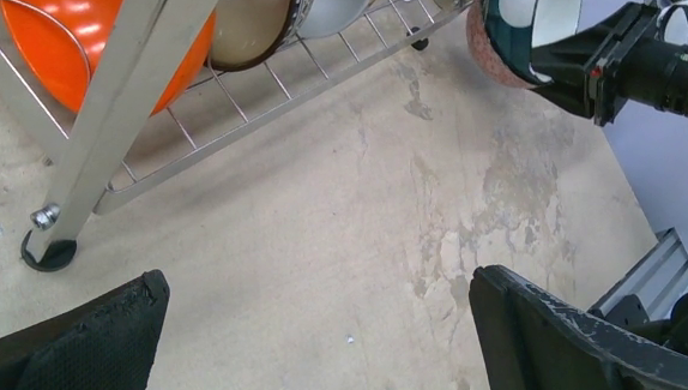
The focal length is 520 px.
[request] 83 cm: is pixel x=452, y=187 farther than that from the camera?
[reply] nope
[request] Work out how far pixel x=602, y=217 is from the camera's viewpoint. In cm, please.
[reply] 60.9 cm
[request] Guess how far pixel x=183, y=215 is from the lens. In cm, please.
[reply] 30.6 cm
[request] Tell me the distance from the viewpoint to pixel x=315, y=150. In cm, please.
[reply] 38.4 cm
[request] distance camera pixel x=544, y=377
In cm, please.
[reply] 10.6 cm
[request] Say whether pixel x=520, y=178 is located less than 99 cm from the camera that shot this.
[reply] yep
